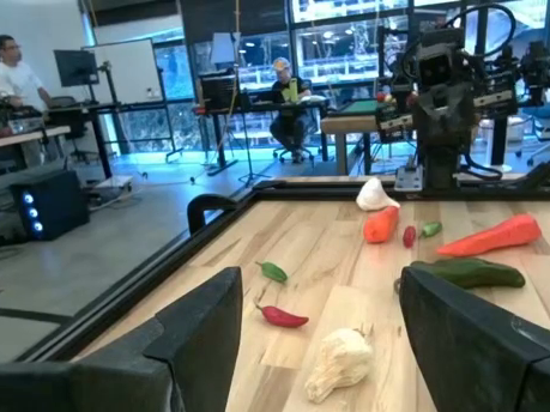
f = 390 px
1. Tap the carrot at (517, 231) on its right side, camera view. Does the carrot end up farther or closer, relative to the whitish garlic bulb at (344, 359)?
closer
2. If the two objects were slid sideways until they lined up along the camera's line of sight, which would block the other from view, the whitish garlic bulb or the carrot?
the whitish garlic bulb
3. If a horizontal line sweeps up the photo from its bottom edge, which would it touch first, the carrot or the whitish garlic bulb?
the whitish garlic bulb
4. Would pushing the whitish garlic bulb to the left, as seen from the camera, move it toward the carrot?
no
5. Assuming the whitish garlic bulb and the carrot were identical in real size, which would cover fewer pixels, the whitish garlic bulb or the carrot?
the carrot
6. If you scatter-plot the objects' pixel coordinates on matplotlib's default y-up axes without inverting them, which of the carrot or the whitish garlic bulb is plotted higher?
the whitish garlic bulb
